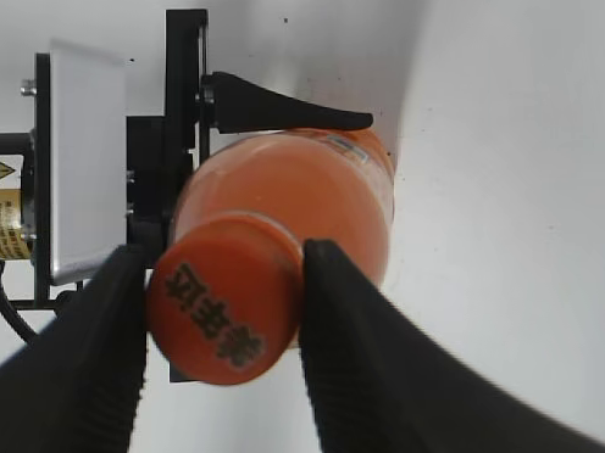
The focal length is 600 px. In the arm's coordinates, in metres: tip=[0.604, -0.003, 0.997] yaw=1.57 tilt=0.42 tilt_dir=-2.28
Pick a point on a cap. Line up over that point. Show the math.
Cap: pixel (223, 313)
Spot straight below the gripper: (226, 289)
Error right in the image ≈ 0.003 m
Error up in the image ≈ 0.000 m
Image right, in the arm's axes = (cos(yaw), sin(yaw)) = (cos(1.57), sin(1.57)) = (0.001, 1.000)
Image up, in the arm's axes = (-sin(yaw), cos(yaw)) = (-1.000, 0.001)
Move = error right × image right + error up × image up = 0.003 × (0.001, 1.000) + 0.000 × (-1.000, 0.001) = (0.000, 0.003) m
Goal = tip + move = (0.604, -0.003) + (0.000, 0.003) = (0.604, 0.000) m
Distance to move = √(0.000² + 0.003²) = 0.003 m
Lined up to begin with (within 0.02 m)? 0.003 < 0.02, so yes
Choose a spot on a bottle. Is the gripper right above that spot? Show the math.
Bottle: pixel (327, 179)
Spot straight below the gripper: (226, 289)
Error right in the image ≈ 0.014 m
Error up in the image ≈ 0.016 m
Image right, in the arm's axes = (cos(yaw), sin(yaw)) = (cos(1.57), sin(1.57)) = (0.001, 1.000)
Image up, in the arm's axes = (-sin(yaw), cos(yaw)) = (-1.000, 0.001)
Move = error right × image right + error up × image up = 0.014 × (0.001, 1.000) + 0.016 × (-1.000, 0.001) = (-0.016, 0.014) m
Goal = tip + move = (0.604, -0.003) + (-0.016, 0.014) = (0.588, 0.011) m
Distance to move = √((-0.016)² + 0.014²) = 0.021 m
Lined up (within 0.02 m)? 0.021 ≥ 0.02, so no
